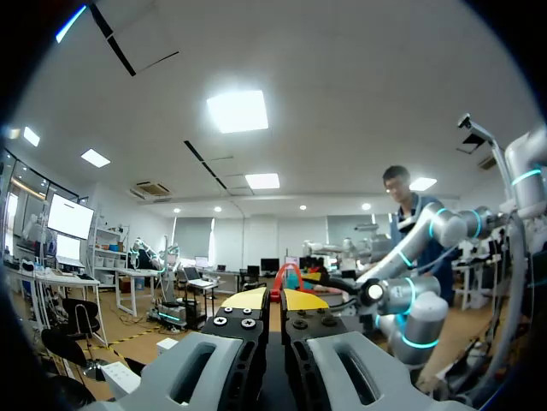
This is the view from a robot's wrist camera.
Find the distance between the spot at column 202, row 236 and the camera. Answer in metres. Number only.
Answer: 5.13
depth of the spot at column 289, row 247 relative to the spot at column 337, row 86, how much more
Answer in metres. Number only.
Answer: 3.58
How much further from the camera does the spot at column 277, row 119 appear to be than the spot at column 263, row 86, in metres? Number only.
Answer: 0.47
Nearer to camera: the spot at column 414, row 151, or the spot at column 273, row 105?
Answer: spot at column 273, row 105
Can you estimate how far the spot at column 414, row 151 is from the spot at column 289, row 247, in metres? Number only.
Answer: 3.87
